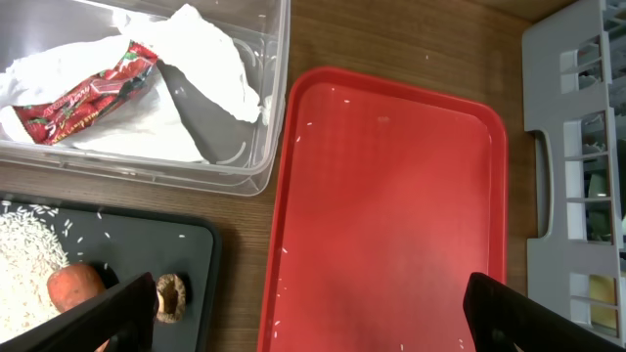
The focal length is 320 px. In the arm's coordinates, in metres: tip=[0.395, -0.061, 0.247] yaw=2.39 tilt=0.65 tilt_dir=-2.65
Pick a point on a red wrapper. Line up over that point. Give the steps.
Red wrapper: pixel (53, 120)
Going straight down, the gripper lands at: (255, 244)
Error right in the picture ~ -0.182 m
Error up in the picture ~ 0.109 m
Picture right, in the arm's axes = (cos(yaw), sin(yaw)) = (cos(2.39), sin(2.39)) = (-0.731, 0.683)
Picture up, in the arm's axes = (-sin(yaw), cos(yaw)) = (-0.683, -0.731)
Move = error right * picture right + error up * picture up = -0.182 * (-0.731, 0.683) + 0.109 * (-0.683, -0.731) = (0.059, -0.204) m
New position = tip + move = (0.395, -0.061) + (0.059, -0.204) = (0.454, -0.265) m
Distance to move = sqrt(0.059**2 + (-0.204)**2) = 0.212 m
Lined up before the move (within 0.02 m)? 0.212 >= 0.02, so no
